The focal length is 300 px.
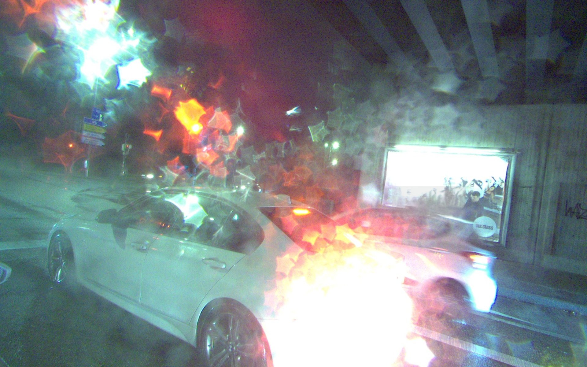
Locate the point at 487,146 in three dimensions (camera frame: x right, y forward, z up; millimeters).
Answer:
(6033, 9455, 1374)

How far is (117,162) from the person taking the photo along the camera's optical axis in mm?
48210

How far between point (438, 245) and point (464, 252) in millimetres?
346

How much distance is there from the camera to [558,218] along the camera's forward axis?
334 inches

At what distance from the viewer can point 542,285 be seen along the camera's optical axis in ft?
22.0

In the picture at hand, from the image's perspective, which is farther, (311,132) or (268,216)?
(311,132)

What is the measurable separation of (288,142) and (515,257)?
2253 cm

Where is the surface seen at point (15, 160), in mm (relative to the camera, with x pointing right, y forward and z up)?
(-38028, 41018, 4148)

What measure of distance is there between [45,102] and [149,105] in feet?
49.9

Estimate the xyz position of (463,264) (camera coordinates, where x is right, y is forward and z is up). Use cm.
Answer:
(238, 425, -98)

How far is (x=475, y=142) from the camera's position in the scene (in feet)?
31.5

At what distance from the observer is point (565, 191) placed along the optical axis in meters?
8.50

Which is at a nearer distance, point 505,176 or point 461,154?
point 505,176

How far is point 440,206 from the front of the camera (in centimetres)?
992

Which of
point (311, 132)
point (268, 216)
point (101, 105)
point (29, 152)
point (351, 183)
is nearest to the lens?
point (268, 216)

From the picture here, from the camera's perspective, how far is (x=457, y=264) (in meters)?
4.28

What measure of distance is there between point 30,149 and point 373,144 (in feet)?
178

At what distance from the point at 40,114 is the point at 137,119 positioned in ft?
45.7

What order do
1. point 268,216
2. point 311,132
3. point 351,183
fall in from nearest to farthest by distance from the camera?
point 268,216, point 351,183, point 311,132

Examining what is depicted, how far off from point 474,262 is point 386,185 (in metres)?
6.70

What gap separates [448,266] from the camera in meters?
4.34

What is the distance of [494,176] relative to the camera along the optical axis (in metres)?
9.23

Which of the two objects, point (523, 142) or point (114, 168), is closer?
point (523, 142)
